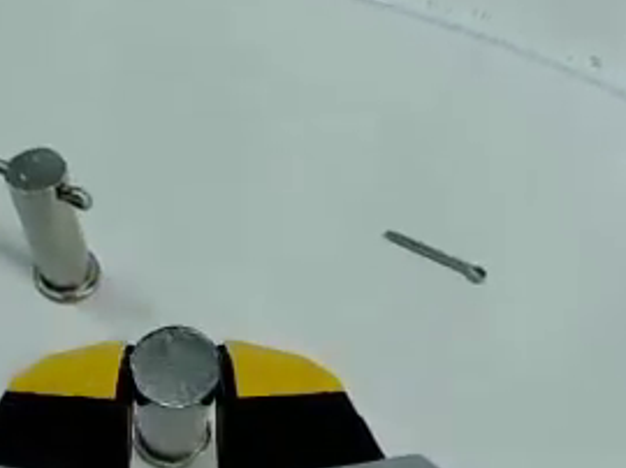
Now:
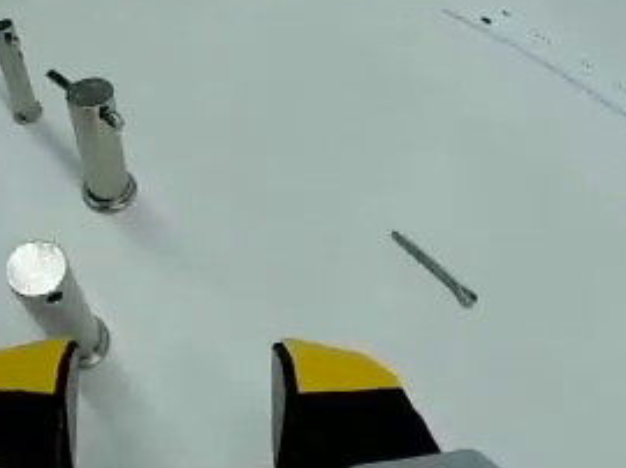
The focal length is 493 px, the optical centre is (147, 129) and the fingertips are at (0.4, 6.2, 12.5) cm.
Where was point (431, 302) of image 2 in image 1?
[443, 288]
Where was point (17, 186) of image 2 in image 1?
out of view
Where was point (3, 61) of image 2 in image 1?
out of view
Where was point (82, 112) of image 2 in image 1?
[30, 195]
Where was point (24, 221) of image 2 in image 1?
out of view
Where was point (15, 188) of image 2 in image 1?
out of view
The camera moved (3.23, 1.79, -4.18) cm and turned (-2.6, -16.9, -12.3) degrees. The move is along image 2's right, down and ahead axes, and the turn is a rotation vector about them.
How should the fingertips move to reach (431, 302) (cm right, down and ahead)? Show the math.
Match in image 1: (443, 288)
Lens distortion: noticeable, but triangulation still works here
Corrected for the turn = (443, 288) rotated by (2.6, 16.9, 12.3) degrees = (627, 392)
Disparity in x = 627 - 431 = 196 px
Pixels from centre = 627 - 147 = 480 px
Depth = (focal length * move right - pixels from centre * move ahead) / disparity = (493 * 3.23 - 480 * (-4.18)) / 196 = (1592.39 - (-2006.4)) / 196 = 3598.79 / 196 = 18.4 cm
Right of the camera: about 12.7 cm
Down from the camera: about 7.8 cm
Offset = (right, down, depth) - fingertips = (12.7, 7.8, 18.4) - (0.4, 6.2, 12.5) = (12.3, 1.6, 5.9) cm
Between the fingers? no
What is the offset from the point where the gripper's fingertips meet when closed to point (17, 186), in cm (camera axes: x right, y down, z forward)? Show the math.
Match in image 1: out of view, so can't triangulate
Estimated depth: about 24.6 cm
Right of the camera: about -6.7 cm
Down from the camera: about 3.0 cm
Offset = (right, down, depth) - fingertips = (-6.7, 3.0, 24.6) - (0.4, 6.2, 12.5) = (-7.1, -3.2, 12.1) cm
Between the fingers? no
